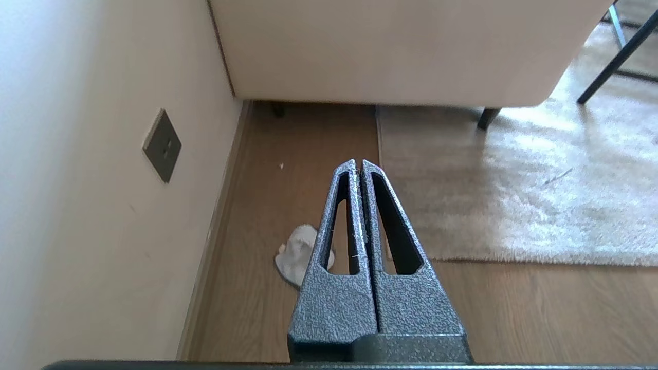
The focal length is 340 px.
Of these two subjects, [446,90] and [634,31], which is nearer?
[446,90]

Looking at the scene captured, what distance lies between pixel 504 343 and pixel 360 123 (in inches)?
27.64

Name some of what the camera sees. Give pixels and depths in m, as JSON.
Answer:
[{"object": "cloth", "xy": [297, 254], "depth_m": 0.750}]

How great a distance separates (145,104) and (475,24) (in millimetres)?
670

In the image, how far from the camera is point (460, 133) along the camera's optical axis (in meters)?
1.039

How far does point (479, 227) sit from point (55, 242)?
0.837 m

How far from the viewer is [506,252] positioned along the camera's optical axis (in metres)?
0.816

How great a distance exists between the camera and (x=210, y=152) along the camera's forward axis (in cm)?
73.7

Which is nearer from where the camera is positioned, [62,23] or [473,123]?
[62,23]

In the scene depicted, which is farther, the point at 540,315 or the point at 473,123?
the point at 473,123

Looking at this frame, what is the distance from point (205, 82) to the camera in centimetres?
69.5

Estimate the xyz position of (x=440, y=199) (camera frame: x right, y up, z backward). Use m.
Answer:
(0.297, -0.021, -0.898)

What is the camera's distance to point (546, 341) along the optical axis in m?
0.710

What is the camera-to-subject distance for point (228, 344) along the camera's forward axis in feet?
2.271

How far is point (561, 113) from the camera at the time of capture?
110.9 centimetres

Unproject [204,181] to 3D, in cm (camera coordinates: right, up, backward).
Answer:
(-26.4, 2.2, -70.8)

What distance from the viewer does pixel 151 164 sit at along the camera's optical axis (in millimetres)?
487

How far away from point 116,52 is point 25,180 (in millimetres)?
194
